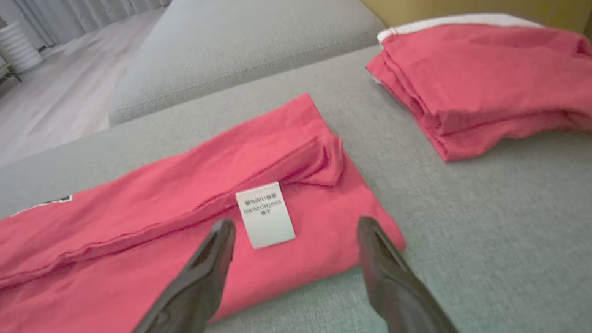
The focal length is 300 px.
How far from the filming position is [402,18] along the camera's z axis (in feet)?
1.784

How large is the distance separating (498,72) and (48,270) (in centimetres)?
33.1

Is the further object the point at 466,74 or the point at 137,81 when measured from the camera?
the point at 137,81

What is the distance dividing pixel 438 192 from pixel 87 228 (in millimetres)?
244

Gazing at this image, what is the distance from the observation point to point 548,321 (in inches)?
5.00

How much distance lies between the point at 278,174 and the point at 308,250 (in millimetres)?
56

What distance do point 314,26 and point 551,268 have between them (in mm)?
513

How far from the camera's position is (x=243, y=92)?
379 mm

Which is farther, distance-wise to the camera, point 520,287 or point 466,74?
point 466,74

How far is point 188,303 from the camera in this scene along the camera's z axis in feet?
0.238

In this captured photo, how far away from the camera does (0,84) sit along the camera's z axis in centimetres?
249.9

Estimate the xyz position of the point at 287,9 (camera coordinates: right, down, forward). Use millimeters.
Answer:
(-18, -309, 641)

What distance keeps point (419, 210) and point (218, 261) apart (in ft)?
0.447

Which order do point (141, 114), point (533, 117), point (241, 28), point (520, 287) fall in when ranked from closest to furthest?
point (520, 287) < point (533, 117) < point (141, 114) < point (241, 28)

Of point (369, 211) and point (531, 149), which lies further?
point (531, 149)

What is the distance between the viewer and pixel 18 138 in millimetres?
1500

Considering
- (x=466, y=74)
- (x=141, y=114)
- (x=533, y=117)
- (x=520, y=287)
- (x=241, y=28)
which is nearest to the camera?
(x=520, y=287)

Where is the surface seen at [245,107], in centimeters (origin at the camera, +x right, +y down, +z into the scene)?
(-5.4, -6.3, 33.7)

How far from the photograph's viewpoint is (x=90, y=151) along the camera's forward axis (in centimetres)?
35.4

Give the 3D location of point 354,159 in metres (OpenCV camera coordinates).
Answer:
(0.043, -0.005, 0.226)

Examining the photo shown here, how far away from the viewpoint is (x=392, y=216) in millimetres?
183

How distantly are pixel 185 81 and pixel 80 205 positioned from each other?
351mm

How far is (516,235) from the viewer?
6.23 inches
